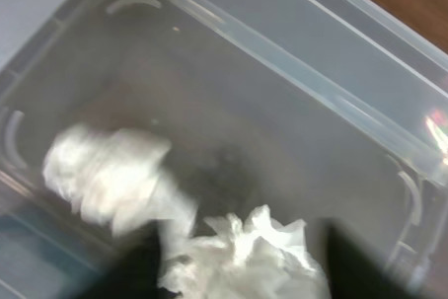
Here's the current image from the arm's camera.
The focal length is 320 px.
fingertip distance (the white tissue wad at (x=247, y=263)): 9.2 cm
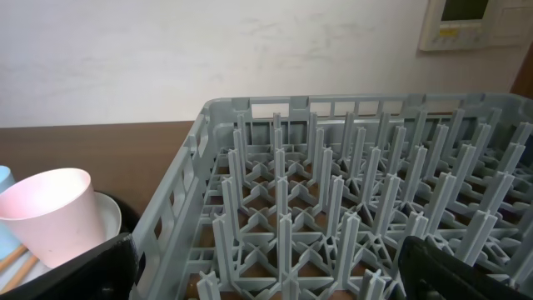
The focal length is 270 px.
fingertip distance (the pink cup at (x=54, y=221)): 23.4 cm
